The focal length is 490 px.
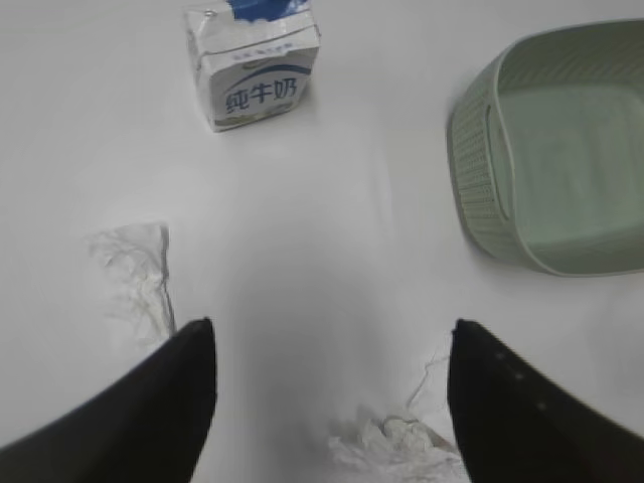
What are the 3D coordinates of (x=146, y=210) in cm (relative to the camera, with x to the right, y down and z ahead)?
(-11.9, -1.1, 32.9)

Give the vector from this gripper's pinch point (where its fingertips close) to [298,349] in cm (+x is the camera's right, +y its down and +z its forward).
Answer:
(-2.0, 5.1, 21.9)

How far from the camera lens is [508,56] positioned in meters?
0.315

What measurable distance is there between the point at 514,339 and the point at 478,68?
0.202m

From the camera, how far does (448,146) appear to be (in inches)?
14.24

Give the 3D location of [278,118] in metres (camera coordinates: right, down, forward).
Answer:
(-0.033, -0.076, 0.345)

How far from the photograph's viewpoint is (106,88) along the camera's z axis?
1.078 ft

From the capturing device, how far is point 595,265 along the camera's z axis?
1.087 feet

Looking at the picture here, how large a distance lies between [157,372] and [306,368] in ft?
0.851

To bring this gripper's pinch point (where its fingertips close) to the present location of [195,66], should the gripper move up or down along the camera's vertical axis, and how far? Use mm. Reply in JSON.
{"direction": "up", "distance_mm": 117}

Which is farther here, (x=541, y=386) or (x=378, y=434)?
(x=378, y=434)

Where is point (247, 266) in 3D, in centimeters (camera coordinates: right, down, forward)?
(-5.3, 2.6, 33.7)

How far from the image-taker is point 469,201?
1.119ft

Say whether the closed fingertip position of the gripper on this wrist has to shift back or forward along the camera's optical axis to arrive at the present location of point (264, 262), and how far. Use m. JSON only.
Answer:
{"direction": "forward", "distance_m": 0.218}

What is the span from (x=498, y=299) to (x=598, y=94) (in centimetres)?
17.6

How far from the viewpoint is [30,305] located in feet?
1.040

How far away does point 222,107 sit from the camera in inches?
11.34

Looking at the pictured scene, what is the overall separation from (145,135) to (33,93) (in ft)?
0.241

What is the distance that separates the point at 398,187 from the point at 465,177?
46 millimetres

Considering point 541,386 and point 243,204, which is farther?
point 243,204

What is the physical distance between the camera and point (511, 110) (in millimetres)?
371

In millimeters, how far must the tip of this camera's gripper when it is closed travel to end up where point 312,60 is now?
187

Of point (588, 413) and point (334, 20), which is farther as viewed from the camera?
point (334, 20)

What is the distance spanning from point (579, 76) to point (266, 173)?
0.798ft

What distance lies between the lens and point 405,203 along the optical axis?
0.355 m
